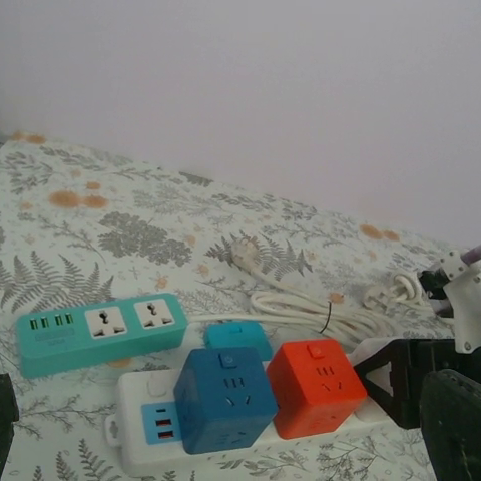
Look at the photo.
> After a 180-degree roll of the camera about its lens axis, is the white power strip pictured to the right or left of the plug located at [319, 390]?
A. right
B. left
A.
> Is the gripper's right side, from the camera's view, the side facing the plug?
A. no
B. yes
B.
> If you push the white power strip sideways from its right side, as seen from the camera, does it move away from the gripper or toward the gripper?
A. away from the gripper
B. toward the gripper
A.
